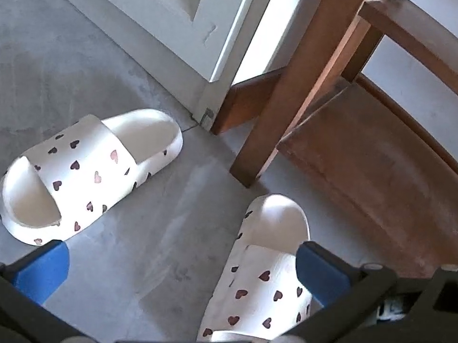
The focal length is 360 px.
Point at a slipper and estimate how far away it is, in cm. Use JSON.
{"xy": [65, 182], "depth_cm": 32.7}
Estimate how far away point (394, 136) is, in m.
0.50
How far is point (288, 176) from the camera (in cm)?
51.2
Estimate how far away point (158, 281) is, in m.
0.35
